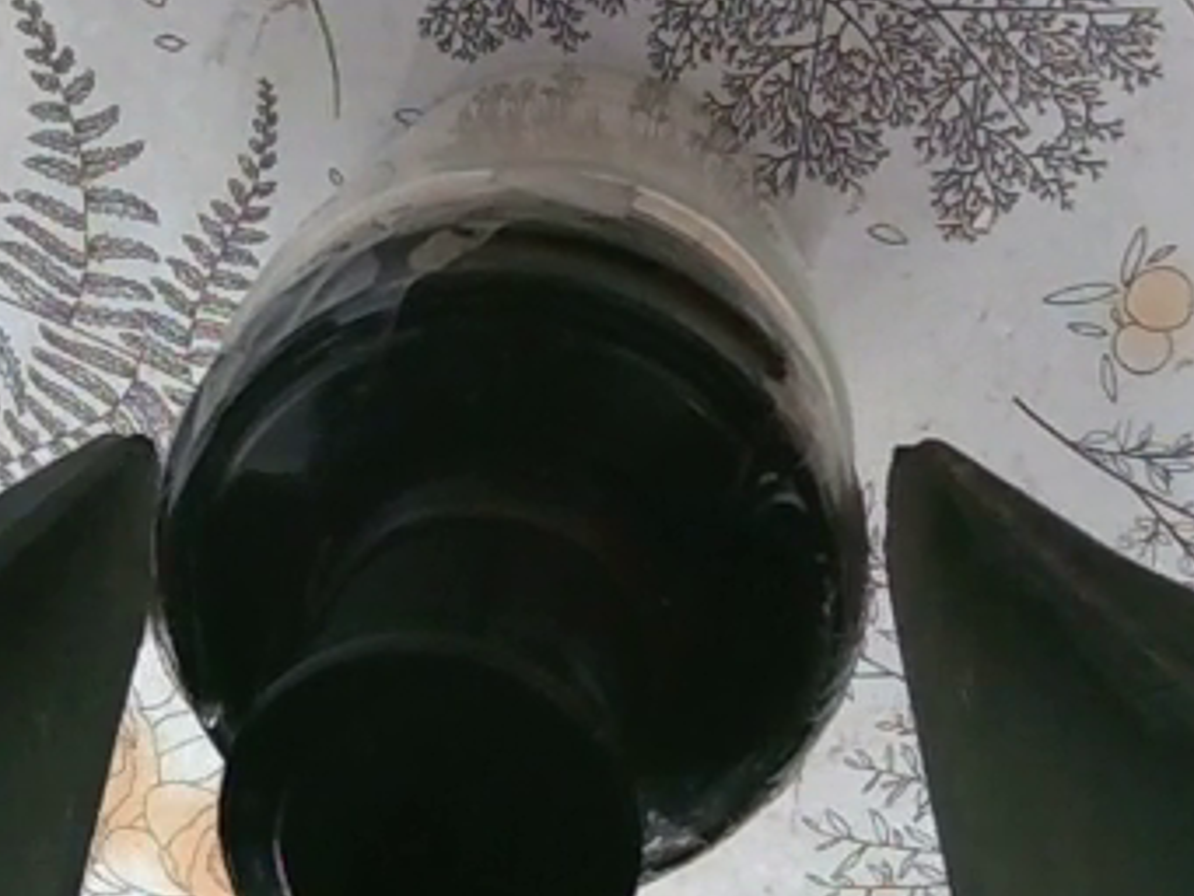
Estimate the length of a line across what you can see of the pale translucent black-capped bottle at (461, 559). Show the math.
Real size ≈ 5.4 cm
Edge pixels: (169, 640), (848, 454)
Size in pixels = √((848 - 169)² + (640 - 454)²) = 704 px
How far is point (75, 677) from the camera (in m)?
0.125
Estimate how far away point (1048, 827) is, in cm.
10.1
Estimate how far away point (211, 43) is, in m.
0.219
